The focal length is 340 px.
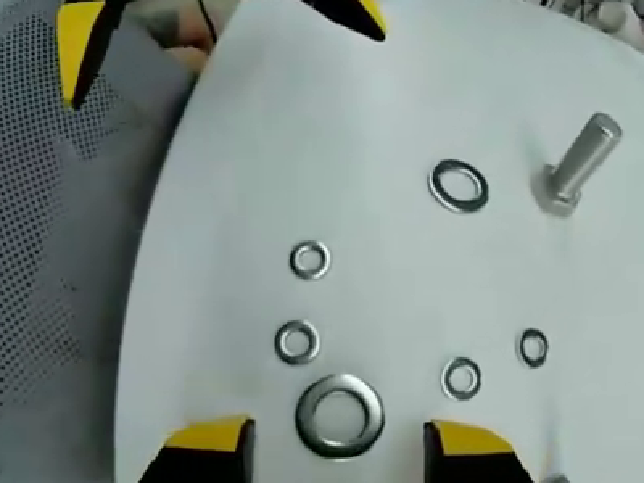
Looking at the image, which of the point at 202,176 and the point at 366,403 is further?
the point at 202,176

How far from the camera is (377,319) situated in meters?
0.145

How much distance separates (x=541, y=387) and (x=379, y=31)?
0.656 ft

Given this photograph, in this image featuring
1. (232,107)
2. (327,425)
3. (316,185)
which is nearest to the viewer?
(327,425)

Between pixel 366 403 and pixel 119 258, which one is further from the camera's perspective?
pixel 119 258

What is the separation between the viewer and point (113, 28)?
0.104 m

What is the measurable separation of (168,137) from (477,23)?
0.320 m

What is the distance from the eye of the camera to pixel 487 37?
0.872 feet

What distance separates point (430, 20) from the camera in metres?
0.277

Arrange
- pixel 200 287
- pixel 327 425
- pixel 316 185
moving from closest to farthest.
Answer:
pixel 327 425, pixel 200 287, pixel 316 185

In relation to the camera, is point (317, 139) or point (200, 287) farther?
point (317, 139)

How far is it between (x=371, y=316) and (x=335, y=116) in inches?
4.97

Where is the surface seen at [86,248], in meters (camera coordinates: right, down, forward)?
(-0.127, 0.001, 0.153)

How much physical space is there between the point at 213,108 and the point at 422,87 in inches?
5.74

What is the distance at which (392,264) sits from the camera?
157 millimetres

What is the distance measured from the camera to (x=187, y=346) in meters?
0.142

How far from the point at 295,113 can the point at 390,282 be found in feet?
0.407

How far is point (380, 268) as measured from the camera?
15.6 cm

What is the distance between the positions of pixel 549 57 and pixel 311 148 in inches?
11.41

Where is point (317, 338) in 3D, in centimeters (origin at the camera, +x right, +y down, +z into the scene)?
(-0.2, 4.2, 14.2)

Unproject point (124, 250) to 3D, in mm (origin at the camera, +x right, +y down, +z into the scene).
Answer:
(-114, 3, 175)

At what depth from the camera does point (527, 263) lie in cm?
15.5

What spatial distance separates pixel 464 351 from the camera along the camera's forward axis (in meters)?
0.136
